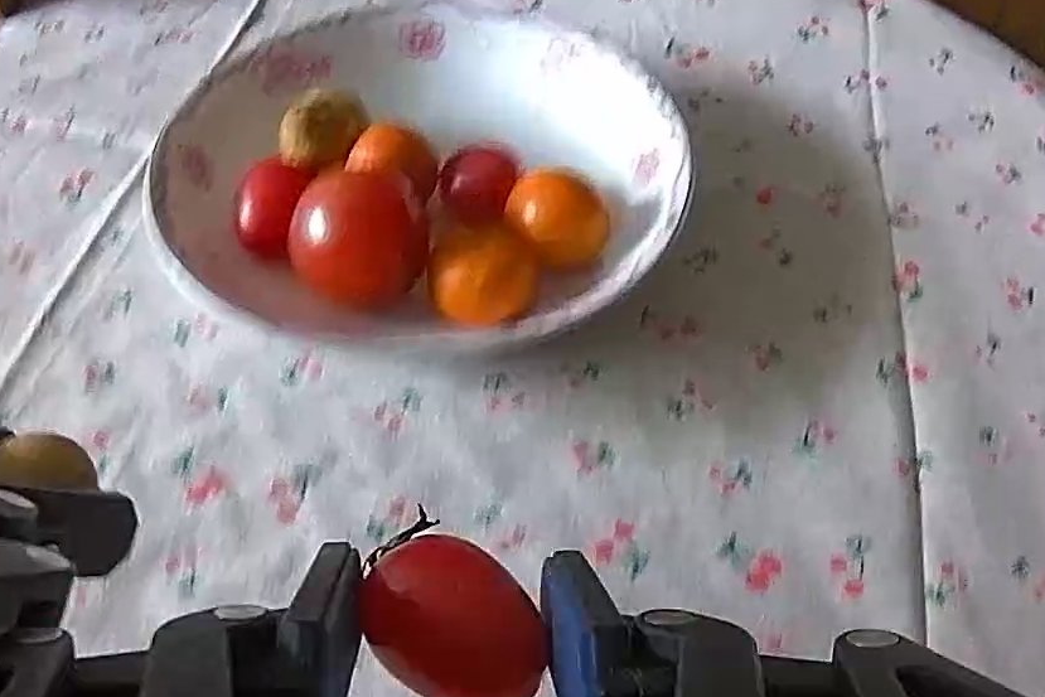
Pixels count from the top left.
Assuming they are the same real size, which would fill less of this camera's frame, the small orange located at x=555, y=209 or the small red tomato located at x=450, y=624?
The small orange.
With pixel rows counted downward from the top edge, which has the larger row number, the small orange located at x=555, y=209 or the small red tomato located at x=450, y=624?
The small red tomato.
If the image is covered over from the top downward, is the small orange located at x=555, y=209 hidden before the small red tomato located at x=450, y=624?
Yes.
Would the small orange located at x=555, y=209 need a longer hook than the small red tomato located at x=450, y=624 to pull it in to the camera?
Yes.
